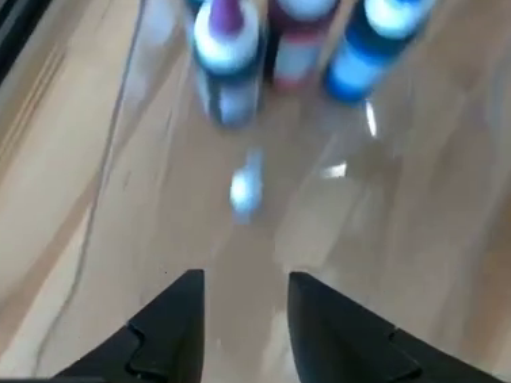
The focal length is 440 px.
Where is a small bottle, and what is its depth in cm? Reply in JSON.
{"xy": [395, 4], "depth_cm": 18.0}
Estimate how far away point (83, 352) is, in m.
0.275
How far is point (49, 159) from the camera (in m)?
0.289
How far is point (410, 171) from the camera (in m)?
0.270
